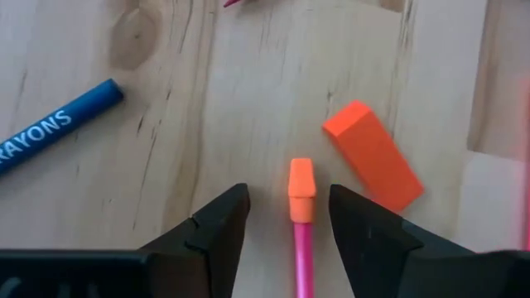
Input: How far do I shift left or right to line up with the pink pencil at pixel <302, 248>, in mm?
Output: 2 mm right
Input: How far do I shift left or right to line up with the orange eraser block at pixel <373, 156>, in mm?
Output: 29 mm right
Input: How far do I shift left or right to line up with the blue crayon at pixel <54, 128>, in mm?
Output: 73 mm left
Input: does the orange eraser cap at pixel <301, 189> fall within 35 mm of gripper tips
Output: yes
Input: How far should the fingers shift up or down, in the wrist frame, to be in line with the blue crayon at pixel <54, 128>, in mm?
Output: 35 mm up
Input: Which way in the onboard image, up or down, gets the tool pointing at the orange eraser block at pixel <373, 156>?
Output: up
